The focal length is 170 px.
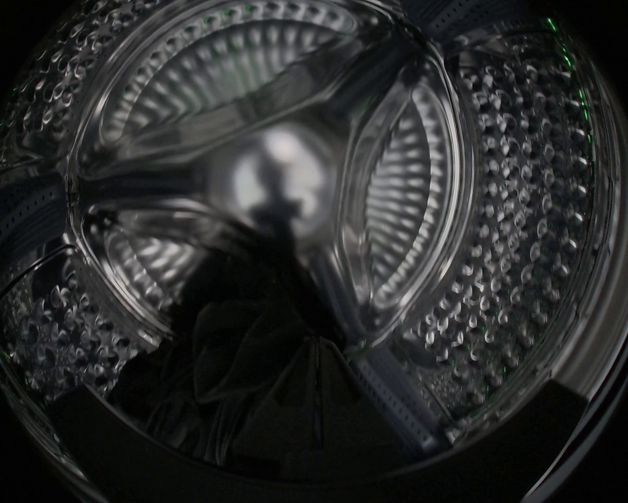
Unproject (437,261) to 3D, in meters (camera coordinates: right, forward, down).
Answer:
(0.191, 0.229, 0.017)

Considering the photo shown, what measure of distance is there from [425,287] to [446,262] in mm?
50

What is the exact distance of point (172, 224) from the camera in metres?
0.12

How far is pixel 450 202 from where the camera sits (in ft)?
0.69

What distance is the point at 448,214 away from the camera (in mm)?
214

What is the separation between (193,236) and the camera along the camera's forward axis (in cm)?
12.7

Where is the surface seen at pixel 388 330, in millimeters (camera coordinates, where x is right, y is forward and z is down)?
(117, 241, 126)

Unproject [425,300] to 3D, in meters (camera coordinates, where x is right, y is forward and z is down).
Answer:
(0.173, 0.230, 0.077)

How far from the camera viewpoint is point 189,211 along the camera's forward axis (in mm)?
117

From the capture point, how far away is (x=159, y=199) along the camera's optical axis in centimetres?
10.7

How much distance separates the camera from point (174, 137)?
0.292 ft

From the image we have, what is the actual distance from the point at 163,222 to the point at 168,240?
0.057 feet

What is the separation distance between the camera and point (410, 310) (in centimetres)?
24.1

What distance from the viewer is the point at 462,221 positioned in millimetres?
202
